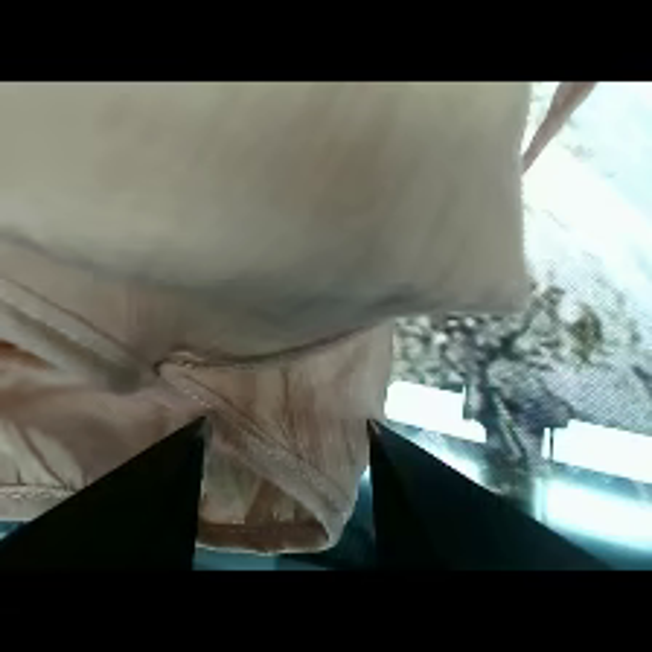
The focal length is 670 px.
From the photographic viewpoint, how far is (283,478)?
0.15 meters

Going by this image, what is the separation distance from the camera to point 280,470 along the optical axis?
148 mm

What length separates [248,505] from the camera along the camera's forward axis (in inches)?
5.93
